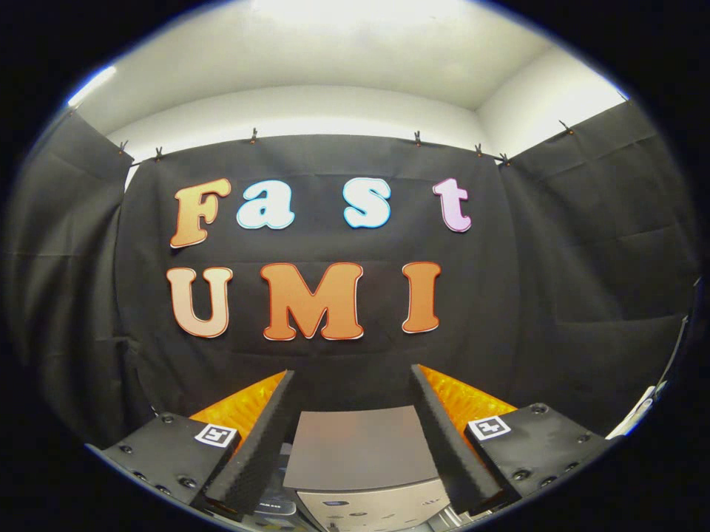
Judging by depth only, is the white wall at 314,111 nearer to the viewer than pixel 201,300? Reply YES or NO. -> NO
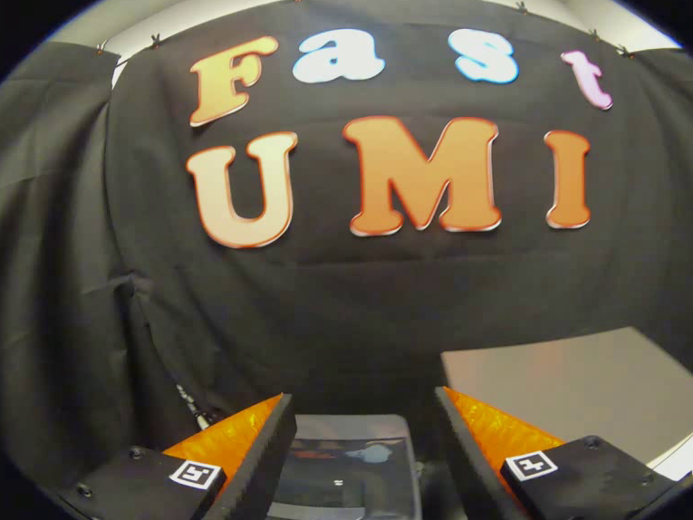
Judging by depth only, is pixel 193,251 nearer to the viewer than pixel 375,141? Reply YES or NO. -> NO
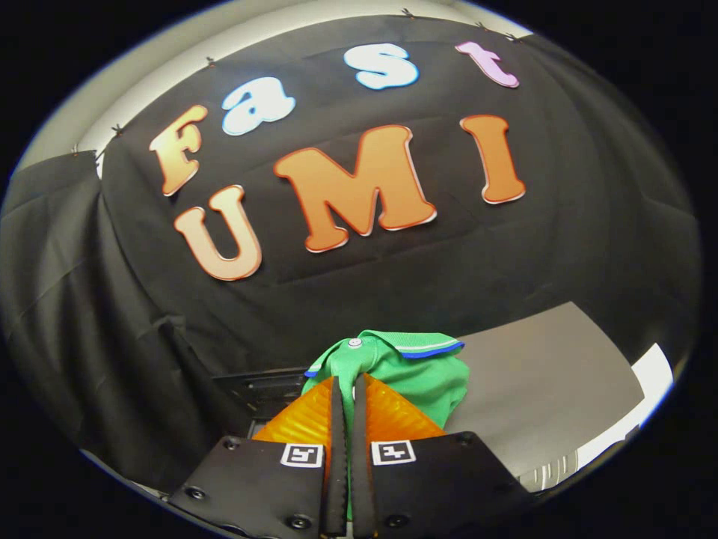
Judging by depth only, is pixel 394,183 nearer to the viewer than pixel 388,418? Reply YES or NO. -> NO
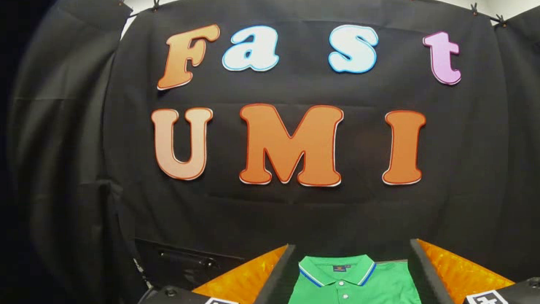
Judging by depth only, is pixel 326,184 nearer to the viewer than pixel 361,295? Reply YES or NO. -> NO
